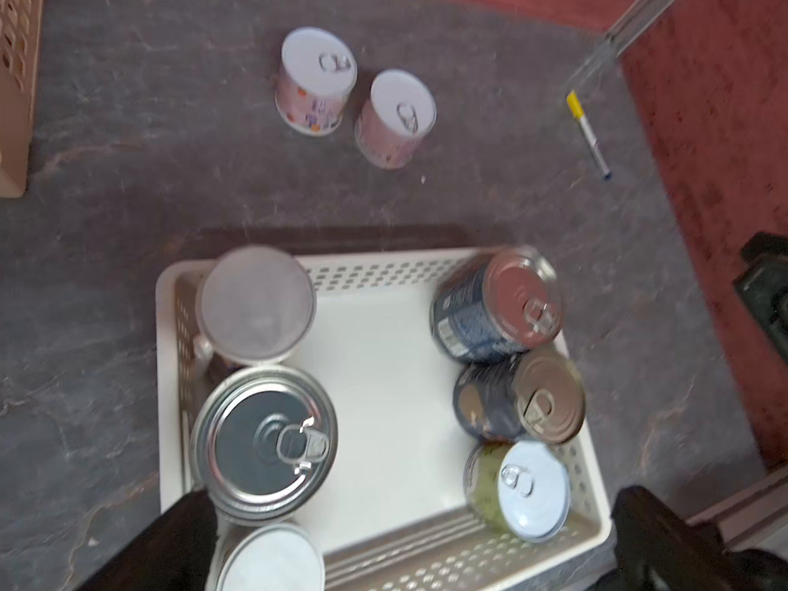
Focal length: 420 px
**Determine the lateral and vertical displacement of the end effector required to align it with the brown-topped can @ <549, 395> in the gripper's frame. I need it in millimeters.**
Right by 114 millimeters, down by 155 millimeters.

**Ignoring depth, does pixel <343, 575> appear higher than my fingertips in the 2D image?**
No.

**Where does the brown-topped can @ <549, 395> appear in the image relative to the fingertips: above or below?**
Above.

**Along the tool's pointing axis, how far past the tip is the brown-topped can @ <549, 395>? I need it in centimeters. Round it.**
21 centimeters.

